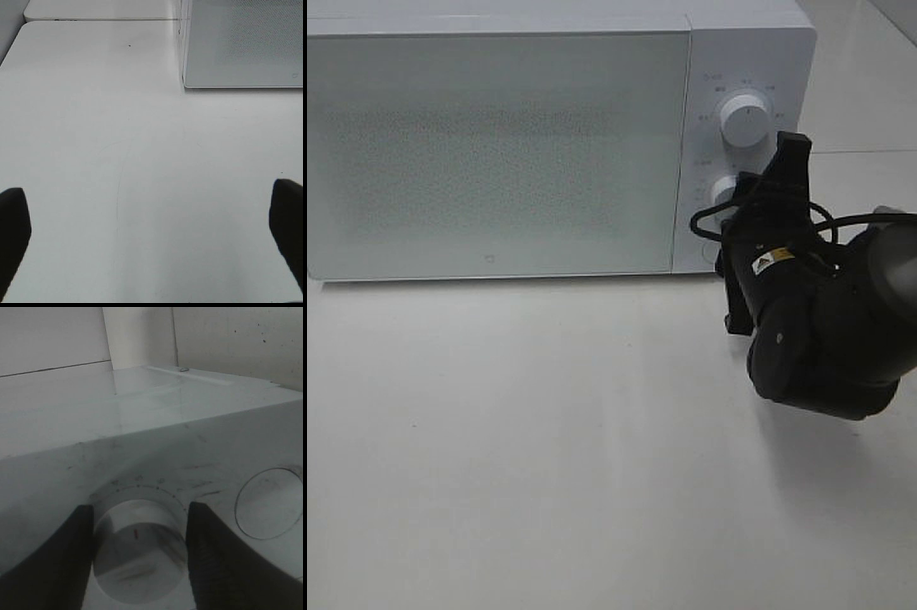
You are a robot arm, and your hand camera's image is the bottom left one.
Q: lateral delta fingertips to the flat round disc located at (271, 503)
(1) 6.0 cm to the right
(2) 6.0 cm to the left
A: 1
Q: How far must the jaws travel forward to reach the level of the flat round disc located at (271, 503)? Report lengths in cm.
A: 2.2 cm
